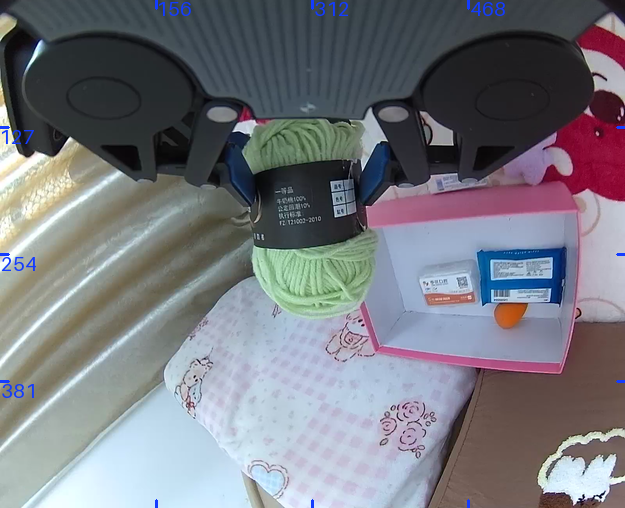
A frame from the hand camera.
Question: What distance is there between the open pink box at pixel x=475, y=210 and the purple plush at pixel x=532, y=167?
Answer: About 97 mm.

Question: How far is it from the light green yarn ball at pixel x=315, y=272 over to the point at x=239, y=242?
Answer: About 860 mm.

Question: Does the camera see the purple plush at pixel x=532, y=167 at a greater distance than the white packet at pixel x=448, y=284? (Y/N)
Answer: N.

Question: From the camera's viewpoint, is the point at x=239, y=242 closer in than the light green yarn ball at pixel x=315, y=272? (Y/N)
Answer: N.

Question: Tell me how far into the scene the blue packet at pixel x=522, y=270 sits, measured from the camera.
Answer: About 300 mm.

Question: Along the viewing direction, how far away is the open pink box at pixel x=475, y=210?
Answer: About 246 mm.

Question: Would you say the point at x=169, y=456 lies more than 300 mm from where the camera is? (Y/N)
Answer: Y.

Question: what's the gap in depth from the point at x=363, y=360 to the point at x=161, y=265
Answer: About 356 mm.

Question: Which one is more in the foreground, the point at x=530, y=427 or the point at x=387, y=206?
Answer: The point at x=530, y=427.

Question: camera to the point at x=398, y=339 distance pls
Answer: About 429 mm.

